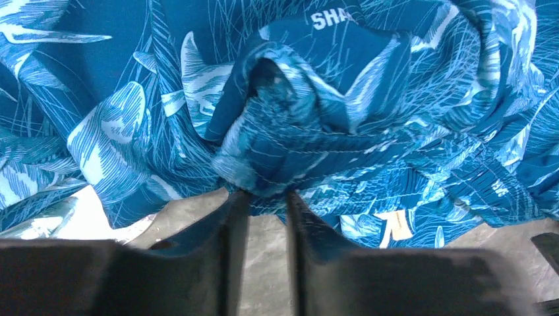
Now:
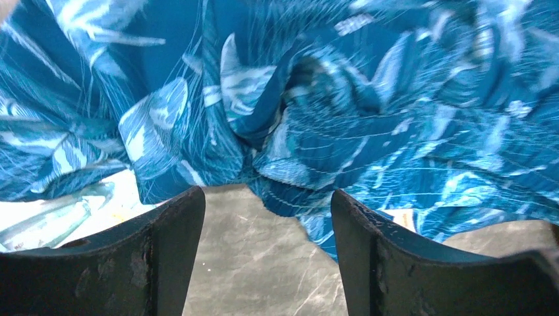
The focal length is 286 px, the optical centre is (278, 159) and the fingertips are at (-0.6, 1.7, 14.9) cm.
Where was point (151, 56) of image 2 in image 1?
[93, 57]
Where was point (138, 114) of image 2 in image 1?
[89, 131]
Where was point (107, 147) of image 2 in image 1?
[59, 168]
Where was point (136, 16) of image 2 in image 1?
[68, 6]
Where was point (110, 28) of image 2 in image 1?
[35, 26]
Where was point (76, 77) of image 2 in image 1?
[10, 87]
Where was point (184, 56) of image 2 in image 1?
[136, 55]
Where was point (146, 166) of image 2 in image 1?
[110, 189]
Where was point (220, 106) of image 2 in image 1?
[183, 113]
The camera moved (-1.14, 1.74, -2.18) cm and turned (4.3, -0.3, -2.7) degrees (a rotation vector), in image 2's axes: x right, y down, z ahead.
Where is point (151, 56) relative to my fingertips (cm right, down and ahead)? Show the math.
Match in image 1: (93, 57)
Lens distortion: small
Corrected for the turn = (93, 57) rotated by (-4.3, 0.3, 2.7) degrees = (104, 73)
Parallax in x = 104 − 151 = -47 px
Pixels from centre = 104 − 278 = -174 px
Depth = (focal length × move right − pixels from centre × move ahead) ÷ parallax = (286 × (-1.14) − (-174) × (-2.18)) ÷ (-47) = (-326.04 − 379.32) ÷ (-47) = -705.36 ÷ (-47) = 15.0 cm
Right of the camera ≈ -6.8 cm
Down from the camera ≈ -5.5 cm
Offset = (right, down, depth) − fingertips = (-6.8, -5.5, 15.0) − (-0.6, 1.7, 14.9) = (-6.2, -7.2, 0.1) cm
Between the fingers? no
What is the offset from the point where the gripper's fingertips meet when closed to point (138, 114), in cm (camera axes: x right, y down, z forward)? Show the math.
Match in image 1: (89, 131)
Lens distortion: small
Corrected for the turn = (89, 131) rotated by (-4.3, 0.3, 2.7) degrees = (93, 144)
Parallax in x = 93 − 138 = -45 px
Pixels from centre = 93 − 278 = -185 px
Depth = (focal length × move right − pixels from centre × move ahead) ÷ parallax = (286 × (-1.14) − (-185) × (-2.18)) ÷ (-45) = (-326.04 − 403.3) ÷ (-45) = -729.34 ÷ (-45) = 16.2 cm
Right of the camera = (x − centre x) × depth ÷ focal length = (138 − 278) × 16.2 ÷ 286 = -7.9 cm
Down from the camera = (y − centre y) × depth ÷ focal length = (114 − 159) × 16.2 ÷ 286 = -2.5 cm
Offset = (right, down, depth) − fingertips = (-7.9, -2.5, 16.2) − (-0.6, 1.7, 14.9) = (-7.3, -4.2, 1.3) cm
Between the fingers? no
